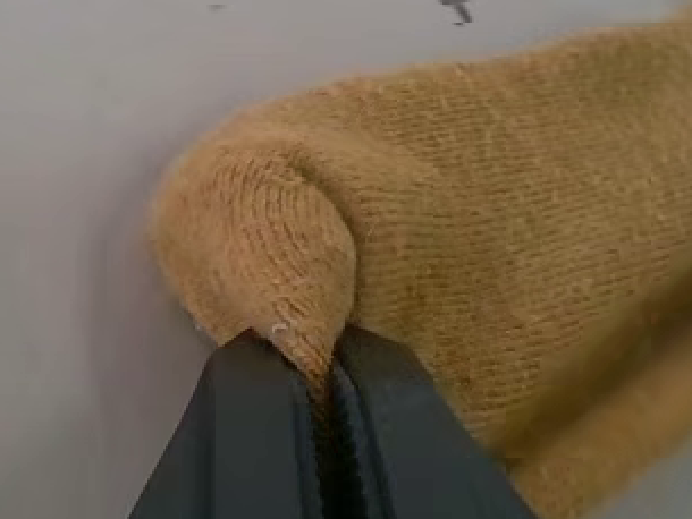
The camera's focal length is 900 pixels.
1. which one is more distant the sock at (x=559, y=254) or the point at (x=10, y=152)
sock at (x=559, y=254)
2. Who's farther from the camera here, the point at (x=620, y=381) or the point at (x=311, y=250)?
point at (x=620, y=381)
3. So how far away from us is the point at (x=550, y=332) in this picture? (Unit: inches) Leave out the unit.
4.9
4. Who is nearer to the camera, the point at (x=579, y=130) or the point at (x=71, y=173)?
point at (x=71, y=173)
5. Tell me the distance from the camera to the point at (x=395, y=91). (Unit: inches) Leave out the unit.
5.2
